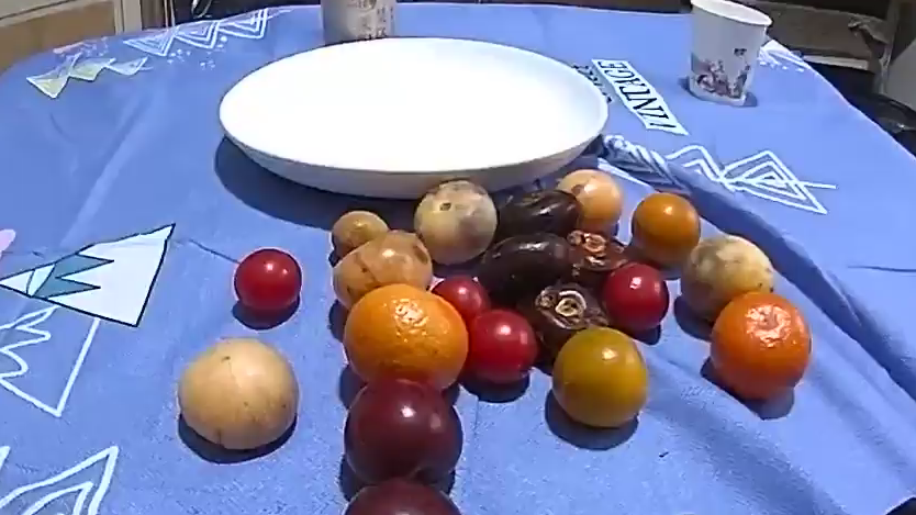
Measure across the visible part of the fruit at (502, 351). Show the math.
Real span ~ 3.0 cm
Edge pixels: (500, 385), (506, 310)
Apparent span = sqrt((506 - 500)**2 + (385 - 310)**2) = 75 px
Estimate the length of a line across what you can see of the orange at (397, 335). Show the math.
Real span ~ 4.6 cm
Edge pixels: (344, 329), (467, 343)
Apparent span = sqrt((467 - 344)**2 + (343 - 329)**2) = 124 px
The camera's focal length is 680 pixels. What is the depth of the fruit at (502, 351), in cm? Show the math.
Depth = focal length * real span / apparent span = 680 * 3.0 / 75 = 27.2 cm
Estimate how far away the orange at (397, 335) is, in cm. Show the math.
Depth = focal length * real span / apparent span = 680 * 4.6 / 124 = 25.2 cm
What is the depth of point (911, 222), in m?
0.352
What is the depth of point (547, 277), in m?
0.287
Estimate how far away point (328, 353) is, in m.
0.292
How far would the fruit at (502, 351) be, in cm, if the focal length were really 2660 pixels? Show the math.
Depth = focal length * real span / apparent span = 2660 * 3.0 / 75 = 106.4 cm
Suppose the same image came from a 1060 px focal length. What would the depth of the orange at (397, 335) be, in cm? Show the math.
Depth = focal length * real span / apparent span = 1060 * 4.6 / 124 = 39.3 cm
